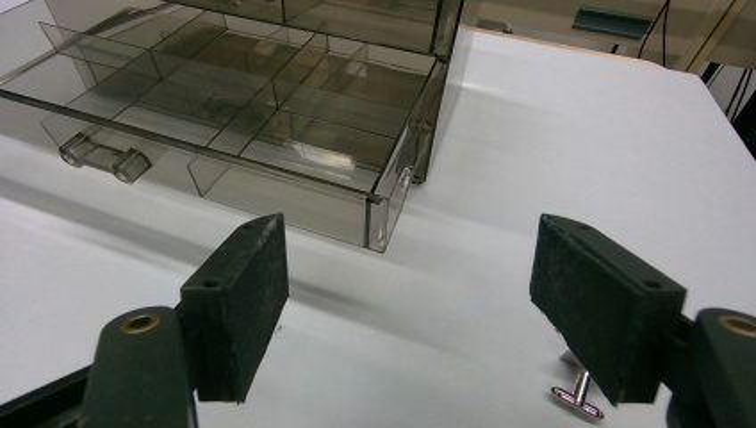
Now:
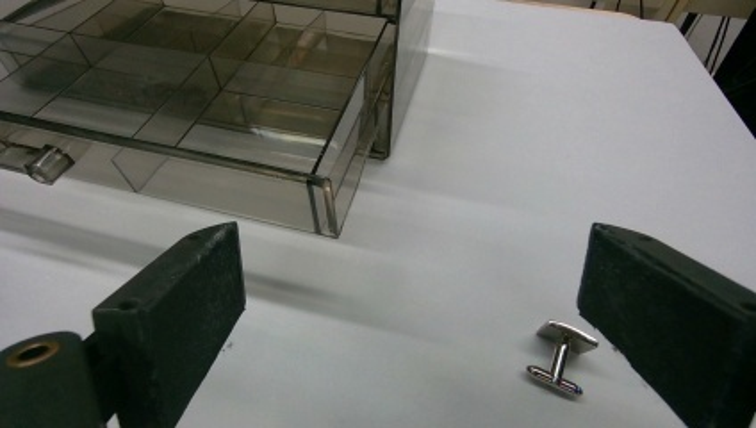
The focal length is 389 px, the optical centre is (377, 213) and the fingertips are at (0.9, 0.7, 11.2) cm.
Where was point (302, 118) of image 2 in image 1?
[348, 140]
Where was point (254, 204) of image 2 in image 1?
[305, 215]
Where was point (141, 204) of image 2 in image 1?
[197, 207]
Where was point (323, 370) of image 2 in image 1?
[360, 374]
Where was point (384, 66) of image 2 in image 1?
[427, 99]
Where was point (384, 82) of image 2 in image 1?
[427, 113]
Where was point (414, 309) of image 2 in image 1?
[446, 325]
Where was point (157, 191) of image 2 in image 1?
[219, 197]
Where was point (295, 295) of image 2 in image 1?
[336, 303]
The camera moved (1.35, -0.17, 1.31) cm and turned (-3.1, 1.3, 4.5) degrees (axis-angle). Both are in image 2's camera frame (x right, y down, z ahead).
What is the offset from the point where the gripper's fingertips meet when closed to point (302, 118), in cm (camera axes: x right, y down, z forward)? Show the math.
Same point in image 1: (348, 140)
Lens distortion: small
Without the rotation = (348, 140) rotated by (3.1, -1.3, -4.5) degrees = (332, 121)
Disparity in x = 332 − 302 = 30 px
Pixels from centre = 332 − 377 = -45 px
Depth = (focal length × move right − pixels from centre × move ahead) / disparity = (389 × 1.35 − (-45) × 1.31) / 30 = (525.15 − (-58.95)) / 30 = 584.1 / 30 = 19.5 cm
Right of the camera = (x − centre x) × depth / focal length = (302 − 377) × 19.5 / 389 = -3.8 cm
Down from the camera = (y − centre y) × depth / focal length = (118 − 213) × 19.5 / 389 = -4.8 cm
From the fingertips = (right, down, depth) − fingertips = (-3.8, -4.8, 19.5) − (0.9, 0.7, 11.2) = (-4.7, -5.5, 8.3) cm
Would the fingertips close on that exact spot? no
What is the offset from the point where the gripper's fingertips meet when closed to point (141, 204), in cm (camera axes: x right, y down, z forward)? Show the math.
Same point in image 1: (197, 207)
Lens distortion: small
Without the rotation = (197, 207) rotated by (3.1, -1.3, -4.5) degrees = (185, 200)
Disparity in x = 185 − 141 = 44 px
Pixels from centre = 185 − 377 = -192 px
Depth = (focal length × move right − pixels from centre × move ahead) / disparity = (389 × 1.35 − (-192) × 1.31) / 44 = (525.15 − (-251.52)) / 44 = 776.67 / 44 = 17.7 cm
Right of the camera = (x − centre x) × depth / focal length = (141 − 377) × 17.7 / 389 = -10.7 cm
Down from the camera = (y − centre y) × depth / focal length = (204 − 213) × 17.7 / 389 = -0.4 cm
From the fingertips = (right, down, depth) − fingertips = (-10.7, -0.4, 17.7) − (0.9, 0.7, 11.2) = (-11.6, -1.1, 6.5) cm
Would the fingertips close on that exact spot? no
